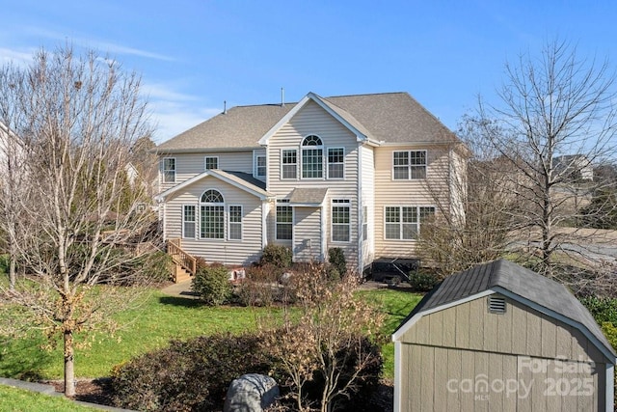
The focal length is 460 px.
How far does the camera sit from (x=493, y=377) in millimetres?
6102

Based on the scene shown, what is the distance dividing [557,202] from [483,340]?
722cm

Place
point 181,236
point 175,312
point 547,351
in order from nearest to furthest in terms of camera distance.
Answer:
point 547,351, point 175,312, point 181,236

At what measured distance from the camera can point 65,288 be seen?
28.6ft

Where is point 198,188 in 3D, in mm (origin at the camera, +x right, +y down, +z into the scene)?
(-5393, -848, 22500)

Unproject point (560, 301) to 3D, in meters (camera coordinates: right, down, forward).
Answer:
(3.56, 1.35, 6.51)

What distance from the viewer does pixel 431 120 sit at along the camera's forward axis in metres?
22.4

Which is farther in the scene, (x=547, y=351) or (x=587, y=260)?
(x=587, y=260)

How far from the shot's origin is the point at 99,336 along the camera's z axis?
485 inches

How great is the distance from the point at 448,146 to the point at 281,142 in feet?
24.8

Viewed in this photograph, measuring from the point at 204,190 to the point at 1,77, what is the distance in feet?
43.1

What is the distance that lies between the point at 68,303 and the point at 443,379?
6.74 meters

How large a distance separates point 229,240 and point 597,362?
17925 mm

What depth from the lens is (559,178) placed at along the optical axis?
38.1 ft

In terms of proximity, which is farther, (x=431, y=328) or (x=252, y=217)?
(x=252, y=217)

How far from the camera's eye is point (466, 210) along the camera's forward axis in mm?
15477

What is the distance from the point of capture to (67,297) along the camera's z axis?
8.65m

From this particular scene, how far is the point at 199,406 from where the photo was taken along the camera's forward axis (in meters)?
8.38

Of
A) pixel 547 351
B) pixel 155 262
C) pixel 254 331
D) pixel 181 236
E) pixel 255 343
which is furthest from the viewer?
pixel 181 236

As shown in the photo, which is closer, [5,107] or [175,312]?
[5,107]

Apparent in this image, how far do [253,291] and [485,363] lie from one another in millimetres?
10240

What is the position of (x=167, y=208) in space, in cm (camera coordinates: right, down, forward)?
(-709, 15, 2312)

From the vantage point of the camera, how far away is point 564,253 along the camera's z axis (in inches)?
477
